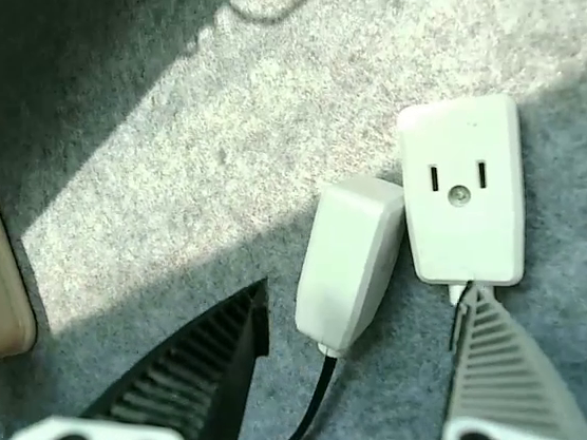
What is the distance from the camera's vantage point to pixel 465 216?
128 mm

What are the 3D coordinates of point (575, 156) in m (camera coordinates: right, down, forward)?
(0.076, -0.017, 0.130)

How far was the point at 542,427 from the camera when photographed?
0.08 metres

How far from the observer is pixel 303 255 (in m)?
0.17

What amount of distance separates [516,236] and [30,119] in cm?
21.8

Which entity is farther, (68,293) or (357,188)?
(68,293)

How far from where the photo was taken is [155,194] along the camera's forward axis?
0.661 ft

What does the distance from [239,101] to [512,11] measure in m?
0.09

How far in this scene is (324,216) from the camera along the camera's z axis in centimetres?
14.3

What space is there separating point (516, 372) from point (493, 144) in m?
0.06

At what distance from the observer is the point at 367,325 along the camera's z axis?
6.16 inches

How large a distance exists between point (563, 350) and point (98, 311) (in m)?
0.19

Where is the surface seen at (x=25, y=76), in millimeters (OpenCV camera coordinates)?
(-127, -68, 226)

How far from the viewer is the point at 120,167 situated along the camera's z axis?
208mm

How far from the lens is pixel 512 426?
0.254 ft

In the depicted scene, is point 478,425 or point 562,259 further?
point 562,259

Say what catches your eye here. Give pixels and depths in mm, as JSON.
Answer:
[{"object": "outlet block", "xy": [461, 189], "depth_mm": 128}, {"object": "loose plug", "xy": [345, 264], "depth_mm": 142}]
